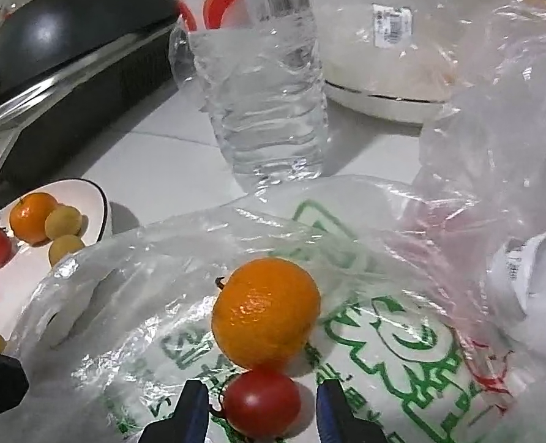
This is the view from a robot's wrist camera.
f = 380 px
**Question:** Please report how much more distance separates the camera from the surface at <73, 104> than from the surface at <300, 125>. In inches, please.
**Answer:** 4.3 inches.

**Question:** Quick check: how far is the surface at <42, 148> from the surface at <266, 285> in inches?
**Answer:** 11.3 inches.

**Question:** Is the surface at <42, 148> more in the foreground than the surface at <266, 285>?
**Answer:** No.

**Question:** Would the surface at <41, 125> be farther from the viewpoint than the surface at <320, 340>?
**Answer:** Yes.

